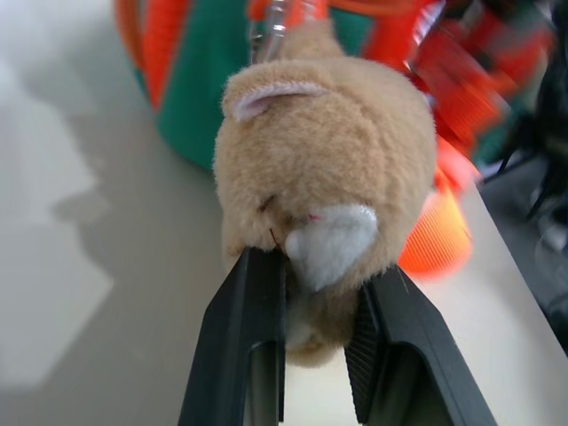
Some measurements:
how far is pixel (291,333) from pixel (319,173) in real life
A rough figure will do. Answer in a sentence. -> They're about 39 mm apart.
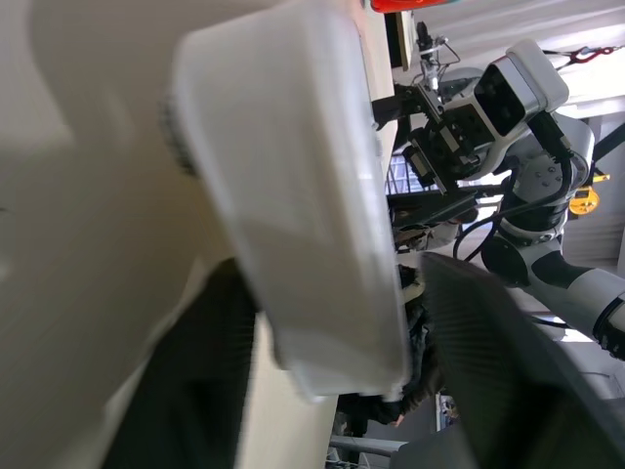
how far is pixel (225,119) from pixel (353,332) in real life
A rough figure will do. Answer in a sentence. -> They're about 47 mm apart.
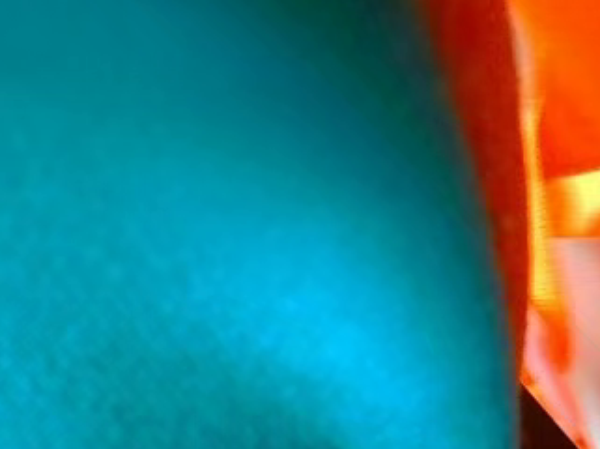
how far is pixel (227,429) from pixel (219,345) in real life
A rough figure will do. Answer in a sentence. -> They're about 6 mm apart.
